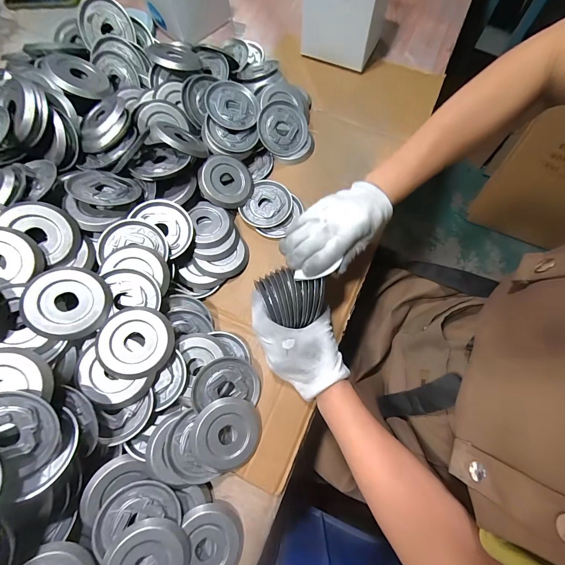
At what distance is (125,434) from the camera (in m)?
0.341

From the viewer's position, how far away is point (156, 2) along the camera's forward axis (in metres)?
0.601

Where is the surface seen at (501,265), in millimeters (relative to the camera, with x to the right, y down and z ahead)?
(948, -73, 1193)

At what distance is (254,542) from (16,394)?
0.310 m

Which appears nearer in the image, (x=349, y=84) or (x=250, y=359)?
(x=250, y=359)

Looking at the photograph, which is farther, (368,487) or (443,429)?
(443,429)

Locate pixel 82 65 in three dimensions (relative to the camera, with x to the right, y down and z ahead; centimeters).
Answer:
(-31.7, -34.5, 47.7)

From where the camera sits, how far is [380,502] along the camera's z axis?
0.882 ft

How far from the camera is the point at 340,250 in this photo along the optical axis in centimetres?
34.8

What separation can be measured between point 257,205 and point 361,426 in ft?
1.144

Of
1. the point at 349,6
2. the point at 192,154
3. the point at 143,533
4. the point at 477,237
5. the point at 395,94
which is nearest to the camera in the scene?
the point at 143,533

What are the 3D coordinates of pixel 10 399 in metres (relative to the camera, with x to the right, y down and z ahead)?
(-0.265, 0.115, 0.290)

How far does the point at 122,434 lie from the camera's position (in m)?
0.340

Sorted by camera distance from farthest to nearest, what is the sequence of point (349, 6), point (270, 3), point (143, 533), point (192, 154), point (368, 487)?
point (270, 3), point (349, 6), point (192, 154), point (143, 533), point (368, 487)

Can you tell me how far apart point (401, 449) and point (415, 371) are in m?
0.137

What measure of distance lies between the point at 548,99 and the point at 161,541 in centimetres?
61.9

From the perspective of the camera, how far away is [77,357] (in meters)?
0.353

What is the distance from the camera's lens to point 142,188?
43.3 centimetres

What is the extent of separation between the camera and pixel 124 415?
345 millimetres

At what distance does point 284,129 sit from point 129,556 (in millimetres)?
612

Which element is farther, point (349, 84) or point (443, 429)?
point (349, 84)

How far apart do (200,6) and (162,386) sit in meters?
0.743

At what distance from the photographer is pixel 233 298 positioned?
0.433 m
